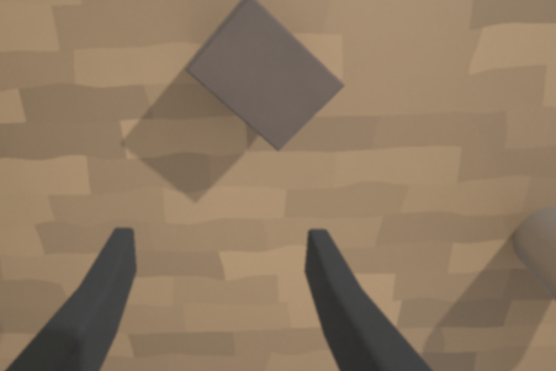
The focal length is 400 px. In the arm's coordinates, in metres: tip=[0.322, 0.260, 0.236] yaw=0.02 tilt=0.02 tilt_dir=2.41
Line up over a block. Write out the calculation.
Block: at (263, 73)
Going straight down, the gripper lands at: (225, 97)
Gap right in the image ≈ 0.019 m
Gap up in the image ≈ 0.030 m
Image right, in the arm's axes = (cos(yaw), sin(yaw)) = (cos(0.02), sin(0.02)) = (1.000, 0.020)
Image up, in the arm's axes = (-sin(yaw), cos(yaw)) = (-0.020, 1.000)
Move = gap right × image right + gap up × image up = 0.019 × (1.000, 0.020) + 0.030 × (-0.020, 1.000) = (0.018, 0.030) m
Target = tip + move = (0.322, 0.260) + (0.018, 0.030) = (0.340, 0.290) m
Distance to move = √(0.018² + 0.030²) = 0.035 m
Lined up before moving (within 0.02 m)? 0.035 ≥ 0.02, so no
